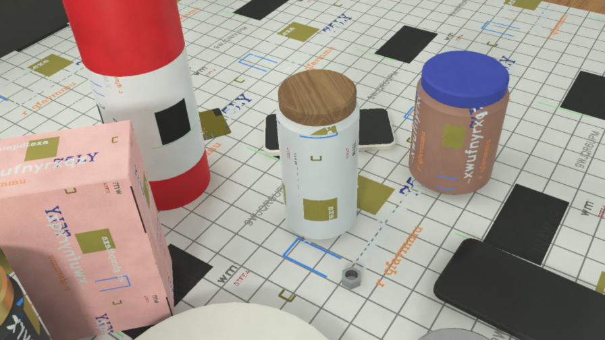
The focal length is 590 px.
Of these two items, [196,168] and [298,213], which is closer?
[298,213]

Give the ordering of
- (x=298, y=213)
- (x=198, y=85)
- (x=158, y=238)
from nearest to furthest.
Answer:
(x=158, y=238) < (x=298, y=213) < (x=198, y=85)

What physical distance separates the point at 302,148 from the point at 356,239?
4.76 inches

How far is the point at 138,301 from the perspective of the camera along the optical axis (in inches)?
18.00

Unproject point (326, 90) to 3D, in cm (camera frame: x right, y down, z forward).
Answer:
(1.9, -6.3, 46.6)

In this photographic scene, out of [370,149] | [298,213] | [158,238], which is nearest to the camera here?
[158,238]

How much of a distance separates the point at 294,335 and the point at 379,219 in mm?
157

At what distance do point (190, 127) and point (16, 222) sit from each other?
194mm

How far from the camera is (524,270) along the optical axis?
496 mm

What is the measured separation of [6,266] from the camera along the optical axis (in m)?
0.534

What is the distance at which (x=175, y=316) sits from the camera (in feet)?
1.512

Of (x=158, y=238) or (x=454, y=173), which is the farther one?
(x=454, y=173)

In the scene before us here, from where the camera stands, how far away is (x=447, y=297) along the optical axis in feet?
1.575

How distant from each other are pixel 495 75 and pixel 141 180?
0.315 meters

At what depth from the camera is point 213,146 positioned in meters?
0.651

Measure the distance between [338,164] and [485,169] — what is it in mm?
166

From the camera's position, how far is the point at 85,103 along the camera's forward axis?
2.378 ft

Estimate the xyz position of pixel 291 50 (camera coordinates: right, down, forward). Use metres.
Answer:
(-0.015, -0.162, 0.800)

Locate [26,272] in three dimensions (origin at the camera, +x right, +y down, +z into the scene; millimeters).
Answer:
(-194, 72, 413)

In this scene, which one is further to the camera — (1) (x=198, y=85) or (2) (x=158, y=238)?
(1) (x=198, y=85)

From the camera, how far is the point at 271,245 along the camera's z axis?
0.540 m

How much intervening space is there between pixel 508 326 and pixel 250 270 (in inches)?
8.55

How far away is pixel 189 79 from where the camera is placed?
52.5cm
